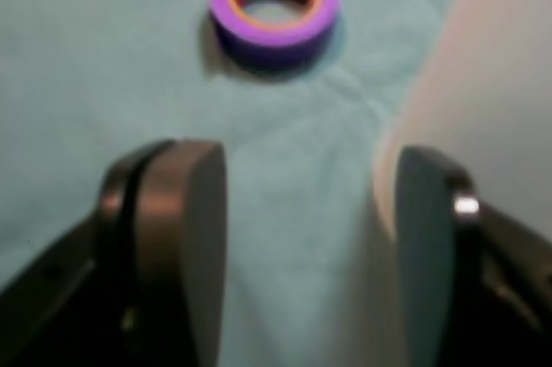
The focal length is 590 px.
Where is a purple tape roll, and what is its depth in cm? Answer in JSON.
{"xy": [269, 46], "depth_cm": 21.0}
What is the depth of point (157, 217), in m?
0.084
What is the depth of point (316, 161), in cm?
21.2
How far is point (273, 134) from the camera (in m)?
0.215
